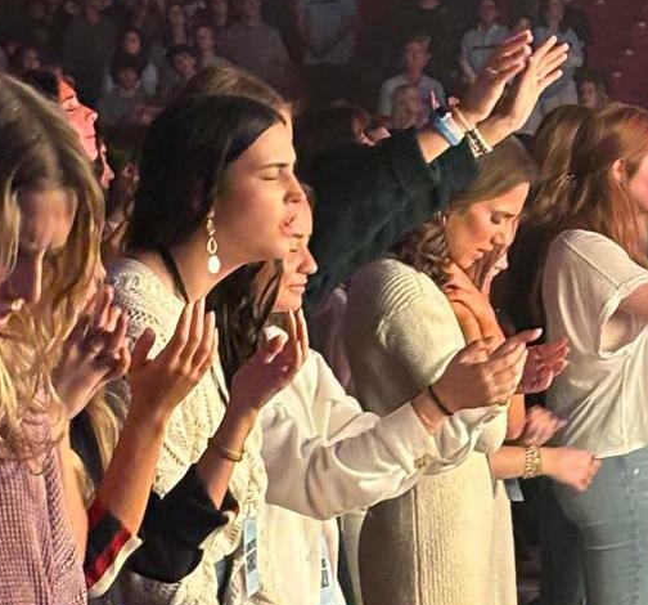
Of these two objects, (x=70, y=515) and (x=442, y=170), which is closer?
(x=70, y=515)

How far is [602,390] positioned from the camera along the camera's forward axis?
15.3 ft

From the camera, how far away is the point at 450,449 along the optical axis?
3316 mm

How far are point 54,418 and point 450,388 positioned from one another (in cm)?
128

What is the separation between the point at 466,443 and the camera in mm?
3332

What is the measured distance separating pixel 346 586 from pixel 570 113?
4.97ft

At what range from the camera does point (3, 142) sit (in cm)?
186

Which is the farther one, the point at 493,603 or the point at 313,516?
the point at 493,603

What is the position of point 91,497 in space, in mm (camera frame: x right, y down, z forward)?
(-286, 240, 2499)

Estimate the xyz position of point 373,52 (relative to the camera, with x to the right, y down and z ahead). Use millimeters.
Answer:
(226, -1142, 9324)

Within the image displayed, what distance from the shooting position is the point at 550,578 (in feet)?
15.9

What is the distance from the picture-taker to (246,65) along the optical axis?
9.31 m

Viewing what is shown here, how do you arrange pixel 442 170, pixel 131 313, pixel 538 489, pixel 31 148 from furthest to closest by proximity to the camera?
1. pixel 538 489
2. pixel 442 170
3. pixel 131 313
4. pixel 31 148

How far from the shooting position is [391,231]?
3666mm

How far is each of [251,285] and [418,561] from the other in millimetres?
809

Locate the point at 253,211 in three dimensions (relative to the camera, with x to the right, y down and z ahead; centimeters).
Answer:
(-10, -13, 292)

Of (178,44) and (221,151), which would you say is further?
(178,44)

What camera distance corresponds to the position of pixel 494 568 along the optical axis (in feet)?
13.1

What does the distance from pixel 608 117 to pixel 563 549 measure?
1.02m

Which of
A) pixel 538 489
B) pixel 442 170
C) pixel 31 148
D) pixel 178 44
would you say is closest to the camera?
pixel 31 148

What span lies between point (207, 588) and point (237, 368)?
40 centimetres

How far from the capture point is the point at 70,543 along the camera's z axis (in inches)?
78.8

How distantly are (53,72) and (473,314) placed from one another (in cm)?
97
